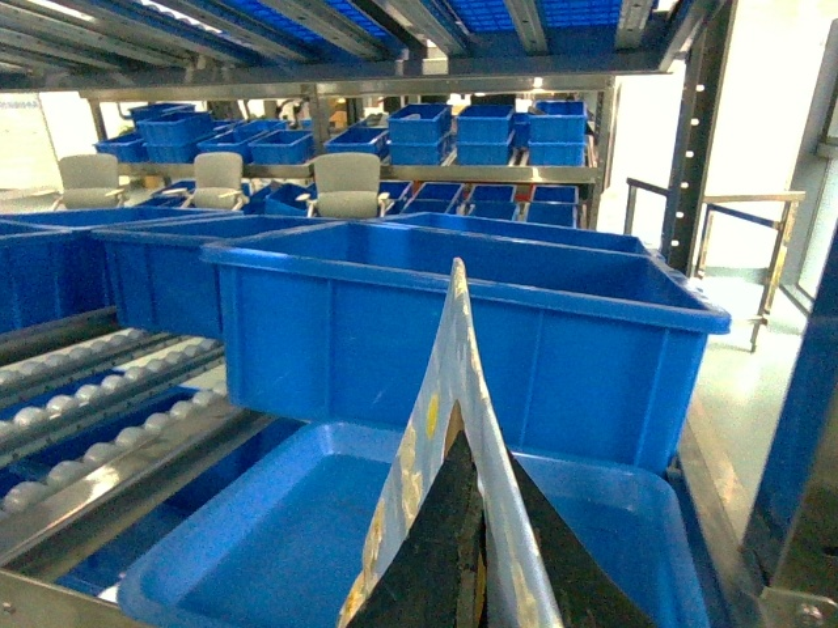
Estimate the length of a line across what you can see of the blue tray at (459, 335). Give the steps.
Real size ≈ 44.3 cm
Endpoints: (223, 300), (697, 371)
Apparent size = √((697 − 223)² + (371 − 300)²) = 479 px
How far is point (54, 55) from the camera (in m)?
1.10
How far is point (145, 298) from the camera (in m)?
0.88
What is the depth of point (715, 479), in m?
0.45
